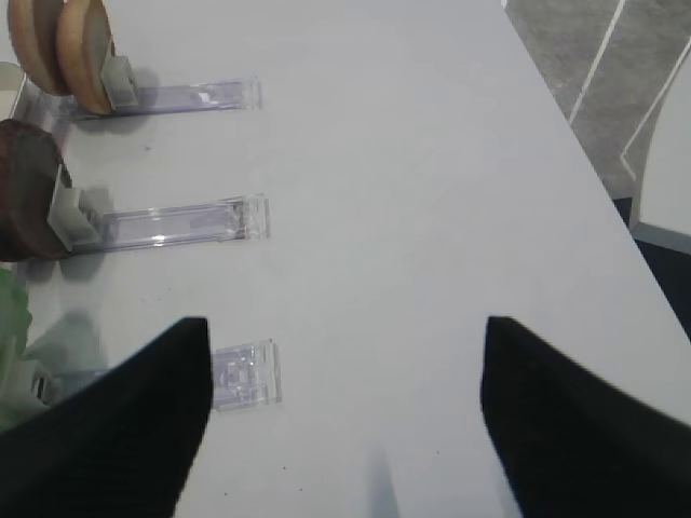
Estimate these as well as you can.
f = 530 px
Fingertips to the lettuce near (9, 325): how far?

9.8 inches

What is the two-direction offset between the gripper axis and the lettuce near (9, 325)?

left: 7.2 inches / down: 3.1 inches

